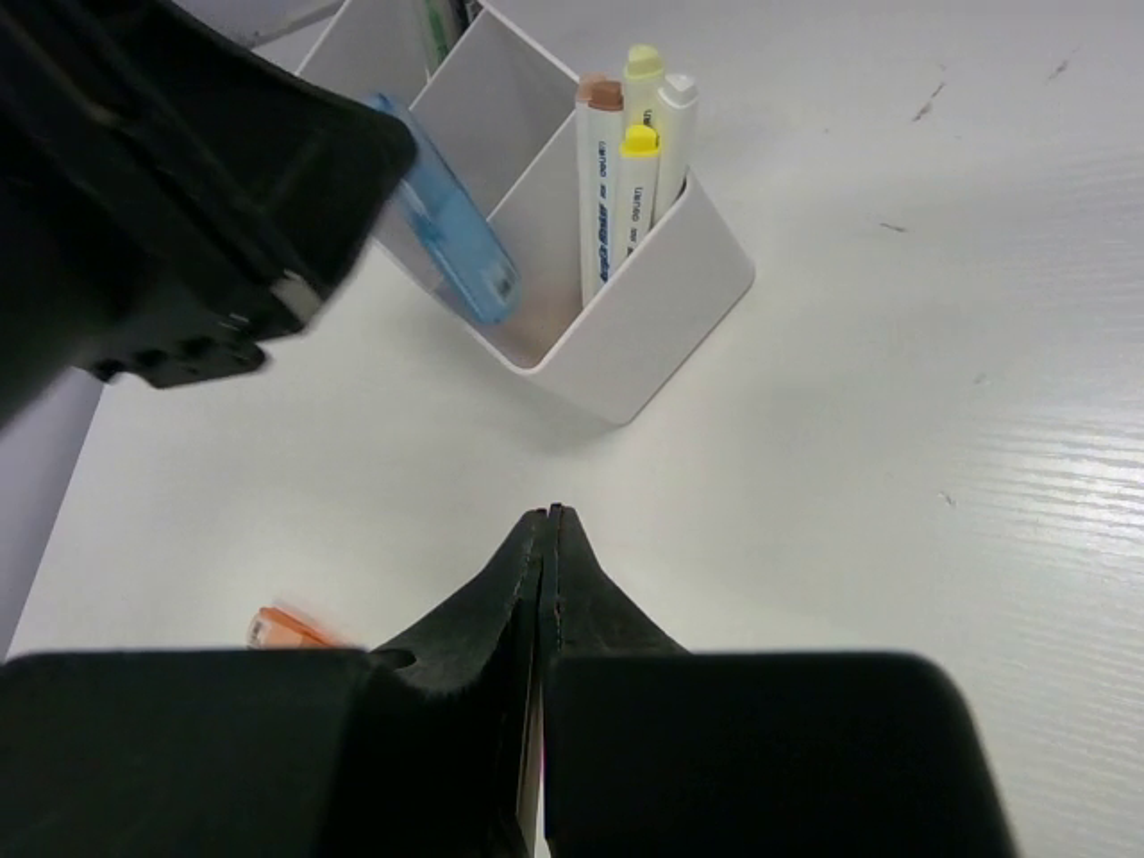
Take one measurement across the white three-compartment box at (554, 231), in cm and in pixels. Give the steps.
True span ≈ 19.3 cm
Opposite edges: (328, 32), (690, 351)
Span in pixels = sqrt((690 - 328)^2 + (351 - 32)^2) = 482 px
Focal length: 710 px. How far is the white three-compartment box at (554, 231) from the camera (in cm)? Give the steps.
Depth = focal length * true span / span in pixels = 710 * 19.3 / 482 = 28.4 cm
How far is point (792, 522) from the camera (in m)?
0.257
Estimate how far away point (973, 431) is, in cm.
23.3
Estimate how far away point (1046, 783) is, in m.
0.197
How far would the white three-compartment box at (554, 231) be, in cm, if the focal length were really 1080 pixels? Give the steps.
Depth = focal length * true span / span in pixels = 1080 * 19.3 / 482 = 43.2 cm
